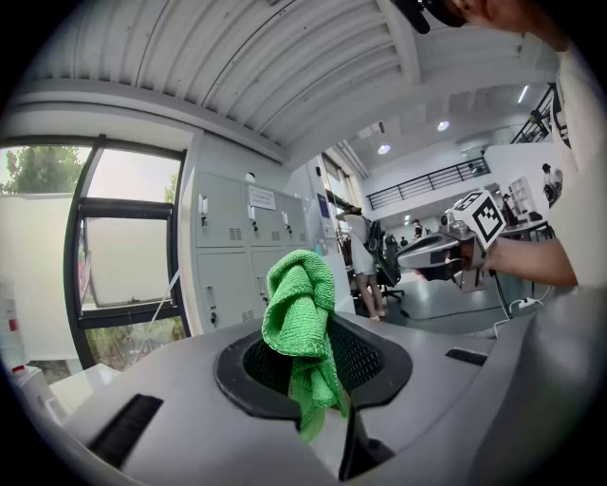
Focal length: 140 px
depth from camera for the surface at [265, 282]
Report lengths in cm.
84.4
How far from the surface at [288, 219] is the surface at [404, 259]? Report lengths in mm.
1013
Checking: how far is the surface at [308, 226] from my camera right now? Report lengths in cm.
159.7
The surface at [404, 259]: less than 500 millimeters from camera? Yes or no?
Yes.
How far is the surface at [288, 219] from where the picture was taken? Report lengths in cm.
115.4
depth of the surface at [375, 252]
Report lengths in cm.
180.7
